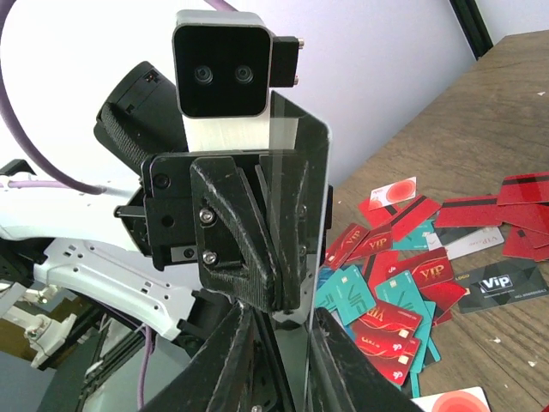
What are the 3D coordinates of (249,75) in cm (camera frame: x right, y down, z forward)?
(-1.1, -6.0, 15.4)

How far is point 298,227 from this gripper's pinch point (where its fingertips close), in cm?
2.9

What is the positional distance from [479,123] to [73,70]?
2.335ft

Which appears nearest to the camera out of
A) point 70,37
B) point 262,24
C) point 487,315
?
point 262,24

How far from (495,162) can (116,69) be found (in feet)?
2.109

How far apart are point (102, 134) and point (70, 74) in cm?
44.8

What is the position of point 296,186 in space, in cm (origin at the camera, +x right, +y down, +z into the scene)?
(0.7, -0.5, 9.5)

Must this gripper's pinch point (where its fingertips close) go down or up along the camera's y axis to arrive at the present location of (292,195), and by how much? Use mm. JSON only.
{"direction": "up", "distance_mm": 38}

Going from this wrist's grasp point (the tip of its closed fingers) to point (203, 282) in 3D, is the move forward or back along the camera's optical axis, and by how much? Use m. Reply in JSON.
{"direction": "forward", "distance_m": 0.066}

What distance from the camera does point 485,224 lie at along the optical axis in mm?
424

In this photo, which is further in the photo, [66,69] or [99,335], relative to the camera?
[99,335]

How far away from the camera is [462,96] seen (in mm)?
652

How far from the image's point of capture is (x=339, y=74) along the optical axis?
2.330ft

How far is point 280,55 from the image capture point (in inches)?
6.10

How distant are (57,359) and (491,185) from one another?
1.476 m

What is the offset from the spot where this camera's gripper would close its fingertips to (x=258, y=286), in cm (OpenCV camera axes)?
(-0.6, -0.8, 1.4)

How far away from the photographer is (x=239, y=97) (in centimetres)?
15.8

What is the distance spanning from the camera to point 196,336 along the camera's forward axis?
0.437m

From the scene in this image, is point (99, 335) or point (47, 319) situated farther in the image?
point (47, 319)

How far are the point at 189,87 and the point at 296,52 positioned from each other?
53 millimetres

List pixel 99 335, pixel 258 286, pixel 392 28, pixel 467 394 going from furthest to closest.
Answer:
1. pixel 99 335
2. pixel 392 28
3. pixel 467 394
4. pixel 258 286

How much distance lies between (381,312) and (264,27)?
1.287 feet

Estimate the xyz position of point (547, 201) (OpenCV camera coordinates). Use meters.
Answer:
(0.323, -0.005, 0.389)

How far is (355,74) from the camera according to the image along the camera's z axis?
719mm

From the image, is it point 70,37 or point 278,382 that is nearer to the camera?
point 278,382

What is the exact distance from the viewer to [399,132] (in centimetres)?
71.5

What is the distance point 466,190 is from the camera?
48.5 centimetres
